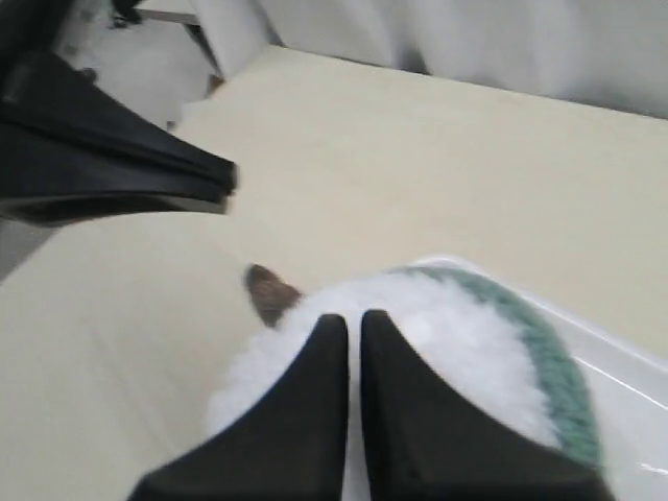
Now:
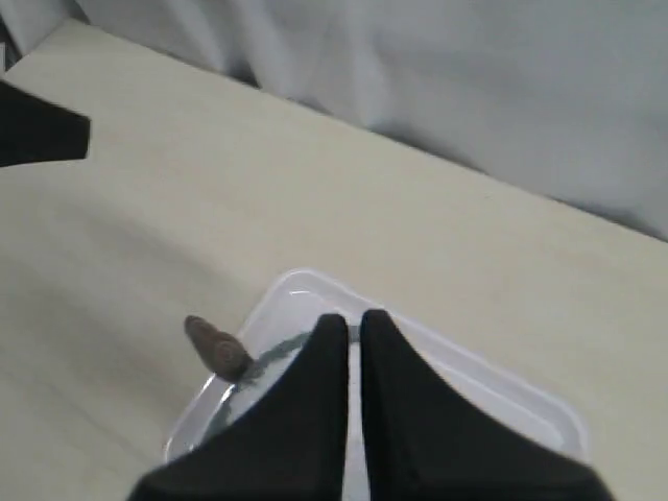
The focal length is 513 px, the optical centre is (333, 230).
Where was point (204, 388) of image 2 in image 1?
hidden
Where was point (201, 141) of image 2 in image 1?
[362, 131]
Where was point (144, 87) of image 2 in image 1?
[318, 91]
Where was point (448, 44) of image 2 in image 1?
out of view
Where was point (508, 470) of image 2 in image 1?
on the gripper
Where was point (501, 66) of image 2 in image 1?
out of view
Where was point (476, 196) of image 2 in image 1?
out of view
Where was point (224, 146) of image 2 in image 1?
[384, 134]
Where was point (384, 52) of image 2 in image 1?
out of view
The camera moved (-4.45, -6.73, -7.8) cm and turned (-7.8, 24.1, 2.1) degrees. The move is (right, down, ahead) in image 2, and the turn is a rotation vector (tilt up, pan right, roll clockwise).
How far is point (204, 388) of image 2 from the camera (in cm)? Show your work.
Match in image 1: hidden, so can't triangulate
Estimated depth ≈ 39.4 cm
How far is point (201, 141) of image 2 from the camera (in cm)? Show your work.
Match in image 1: (362, 131)
Lens distortion: small
With the camera's turn undone = (362, 131) rotated by (7.8, -24.1, -2.1) degrees = (128, 48)
Disparity in y = 48 − 141 = -93 px
Pixels from centre = 48 − 230 = -182 px
Depth = (focal length × move down − pixels from centre × move ahead) ÷ disparity = (513 × (-6.73) − (-182) × (-7.8)) ÷ (-93) = (-3452.49 − 1419.6) ÷ (-93) = -4872.09 ÷ (-93) = 52.4 cm
